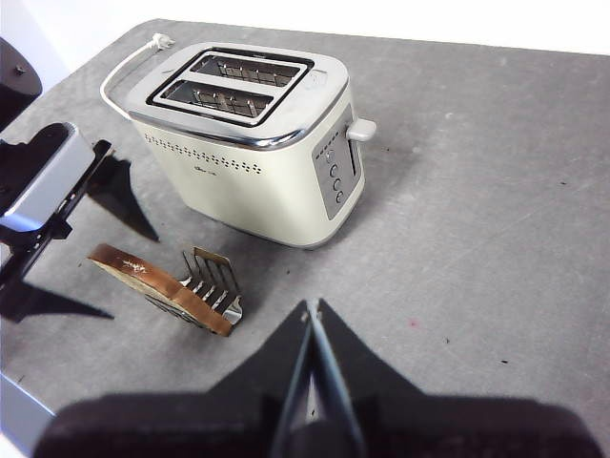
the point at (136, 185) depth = 670 mm.
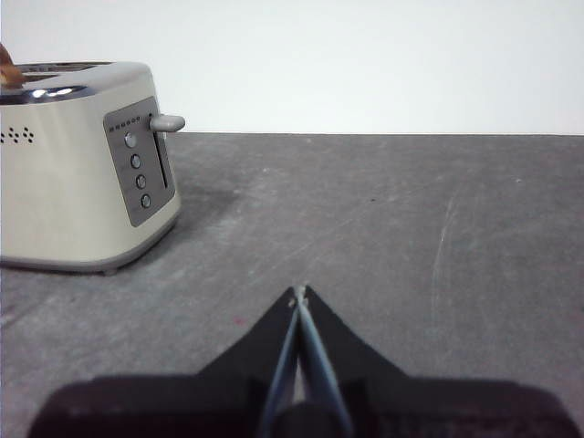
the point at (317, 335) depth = 96 mm.
